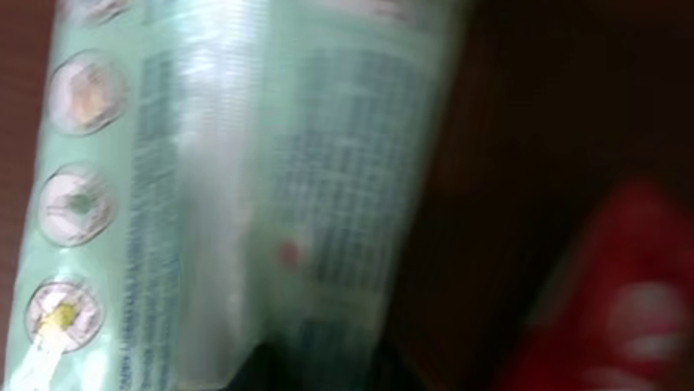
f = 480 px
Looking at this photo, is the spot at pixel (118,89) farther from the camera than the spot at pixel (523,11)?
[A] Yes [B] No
[B] No

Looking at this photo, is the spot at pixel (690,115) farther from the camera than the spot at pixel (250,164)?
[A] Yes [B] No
[A] Yes

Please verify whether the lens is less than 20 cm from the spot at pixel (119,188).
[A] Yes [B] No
[A] Yes

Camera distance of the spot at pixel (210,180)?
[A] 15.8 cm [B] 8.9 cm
[B] 8.9 cm

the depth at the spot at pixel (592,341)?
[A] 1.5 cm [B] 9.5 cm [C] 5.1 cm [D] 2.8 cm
[B] 9.5 cm

